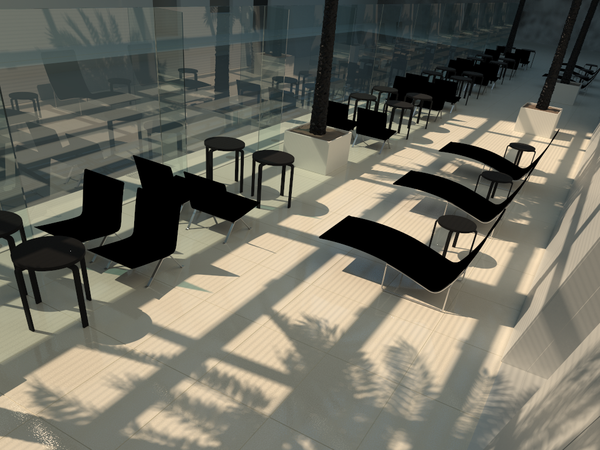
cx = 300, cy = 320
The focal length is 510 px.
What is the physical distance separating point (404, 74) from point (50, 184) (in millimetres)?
13363

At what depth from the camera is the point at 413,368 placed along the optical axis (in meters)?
5.37

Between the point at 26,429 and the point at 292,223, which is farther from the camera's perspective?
the point at 292,223

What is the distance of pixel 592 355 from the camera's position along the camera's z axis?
2742mm

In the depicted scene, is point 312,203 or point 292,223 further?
point 312,203

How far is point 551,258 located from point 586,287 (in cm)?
216

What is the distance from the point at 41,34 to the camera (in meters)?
5.93

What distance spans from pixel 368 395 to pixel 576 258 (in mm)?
2426

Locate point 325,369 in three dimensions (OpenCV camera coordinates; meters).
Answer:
(0.26, 0.50, 5.22)

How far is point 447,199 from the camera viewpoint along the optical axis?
27.4ft

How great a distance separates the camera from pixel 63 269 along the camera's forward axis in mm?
6285

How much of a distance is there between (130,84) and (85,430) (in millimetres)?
5267

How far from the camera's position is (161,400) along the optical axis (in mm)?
4644

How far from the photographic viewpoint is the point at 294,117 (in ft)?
37.8

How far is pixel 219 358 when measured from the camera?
5.19 meters

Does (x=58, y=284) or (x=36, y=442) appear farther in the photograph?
(x=58, y=284)

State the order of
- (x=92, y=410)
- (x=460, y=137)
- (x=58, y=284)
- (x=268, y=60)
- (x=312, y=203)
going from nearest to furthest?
(x=92, y=410) → (x=58, y=284) → (x=312, y=203) → (x=268, y=60) → (x=460, y=137)

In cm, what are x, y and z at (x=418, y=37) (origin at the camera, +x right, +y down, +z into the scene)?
(370, -880, 1593)

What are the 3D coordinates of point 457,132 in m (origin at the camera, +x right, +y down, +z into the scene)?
(4.27, -5.08, 13.82)

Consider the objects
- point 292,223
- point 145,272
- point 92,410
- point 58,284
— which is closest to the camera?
point 92,410

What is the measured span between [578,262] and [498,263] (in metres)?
2.81

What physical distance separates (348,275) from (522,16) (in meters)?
41.4

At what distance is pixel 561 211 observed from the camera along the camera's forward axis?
31.2 ft
